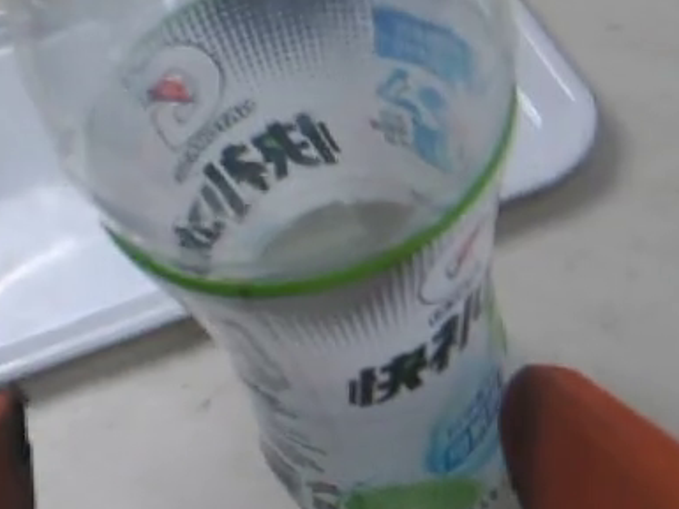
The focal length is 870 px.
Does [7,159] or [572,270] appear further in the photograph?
[7,159]

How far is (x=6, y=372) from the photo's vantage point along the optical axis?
11.42 inches

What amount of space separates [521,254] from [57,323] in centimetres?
16.1

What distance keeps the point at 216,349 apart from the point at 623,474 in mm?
207

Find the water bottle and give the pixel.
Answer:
(309, 212)

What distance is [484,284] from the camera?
0.536 feet

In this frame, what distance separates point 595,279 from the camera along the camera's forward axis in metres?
0.280

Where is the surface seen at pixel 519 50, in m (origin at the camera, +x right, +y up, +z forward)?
(0.068, 0.078, 0.336)

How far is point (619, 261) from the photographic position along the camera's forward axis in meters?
0.283

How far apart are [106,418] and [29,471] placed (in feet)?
0.560

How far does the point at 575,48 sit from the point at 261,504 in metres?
0.206

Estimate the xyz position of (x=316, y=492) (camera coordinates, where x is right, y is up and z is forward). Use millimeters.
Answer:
(-6, -58, 218)

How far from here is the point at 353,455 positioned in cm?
18.9

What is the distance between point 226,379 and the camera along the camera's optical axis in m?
0.282

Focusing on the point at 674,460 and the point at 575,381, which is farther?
the point at 575,381

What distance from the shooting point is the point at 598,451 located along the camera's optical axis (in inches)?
3.86

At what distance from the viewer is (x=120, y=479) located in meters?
0.269

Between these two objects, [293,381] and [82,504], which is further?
[82,504]
